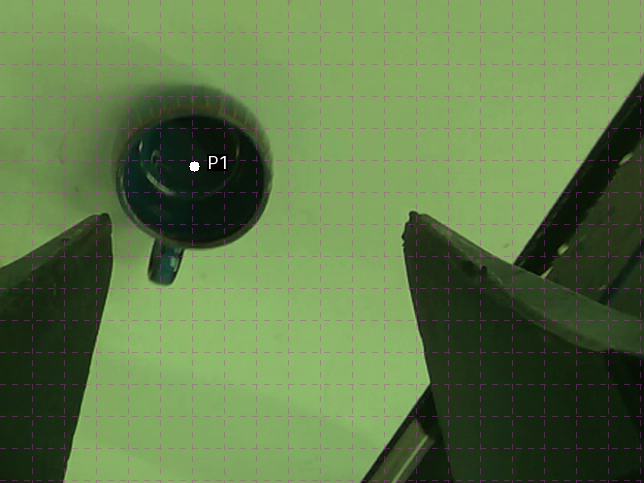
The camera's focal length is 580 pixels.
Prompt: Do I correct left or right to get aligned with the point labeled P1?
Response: Left

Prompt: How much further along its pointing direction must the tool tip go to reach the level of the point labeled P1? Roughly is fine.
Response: 133 mm

